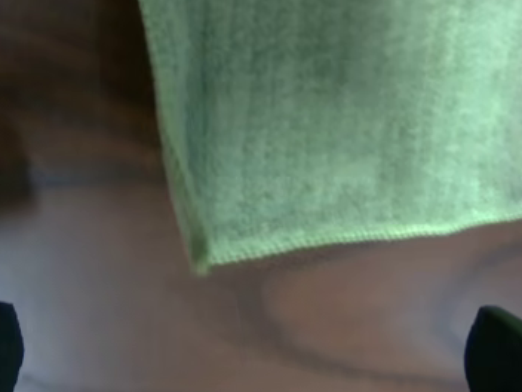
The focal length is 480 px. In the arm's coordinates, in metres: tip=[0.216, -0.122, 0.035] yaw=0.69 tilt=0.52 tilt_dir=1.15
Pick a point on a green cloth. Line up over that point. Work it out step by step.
Green cloth: pixel (432, 48)
Spot straight below the gripper: (157, 241)
Error right in the picture ≈ 0.098 m
Error up in the picture ≈ 0.055 m
Picture right, in the arm's axes = (cos(yaw), sin(yaw)) = (cos(0.69), sin(0.69)) = (0.771, 0.637)
Picture up, in the arm's axes = (-sin(yaw), cos(yaw)) = (-0.637, 0.771)
Move = error right · picture right + error up · picture up = 0.098 · (0.771, 0.637) + 0.055 · (-0.637, 0.771) = (0.041, 0.105) m
Target = tip + move = (0.216, -0.122) + (0.041, 0.105) = (0.257, -0.017) m
Distance to move = √(0.041² + 0.105²) = 0.113 m
Lined up before the move (within 0.02 m)? 0.113 ≥ 0.02, so no
